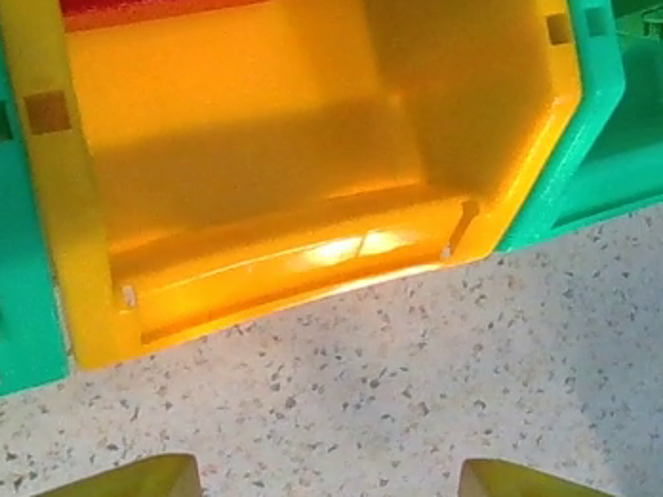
Point <113, 244> has a depth from the camera of 20 cm.
Straight-line distance, point <181, 490> to the orange-yellow bin located at <261, 151>: 15 cm.
Relative to the camera, point <96, 200> sits at a depth of 13 cm.
